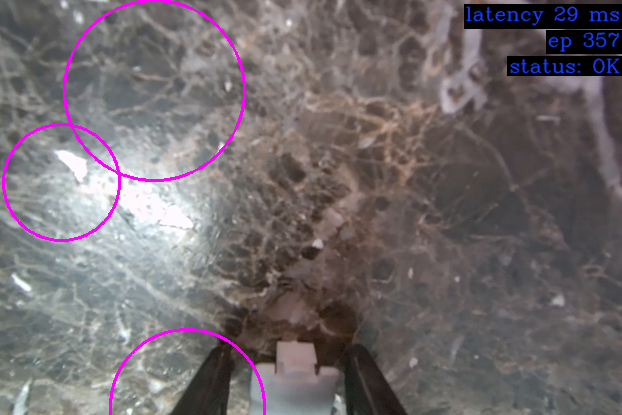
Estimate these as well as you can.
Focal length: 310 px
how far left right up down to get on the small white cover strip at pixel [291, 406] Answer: 0.3 cm right, 0.6 cm down
